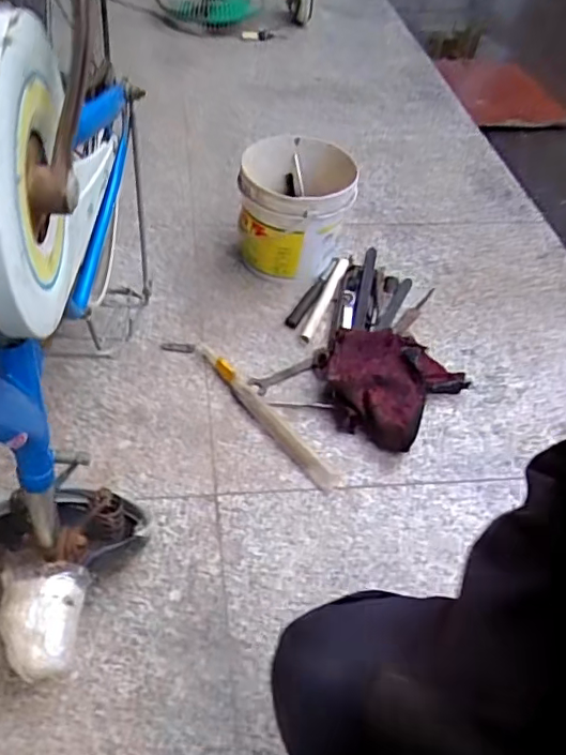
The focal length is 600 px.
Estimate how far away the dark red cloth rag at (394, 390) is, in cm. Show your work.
Endpoints: (322, 354), (421, 421)
Actual size: about 18.4 cm
Apparent size = sqrt((421 - 322)^2 + (421 - 354)^2) = 120 px
Depth = focal length * actual size / apparent size = 600 * 18.4 / 120 = 92.0 cm
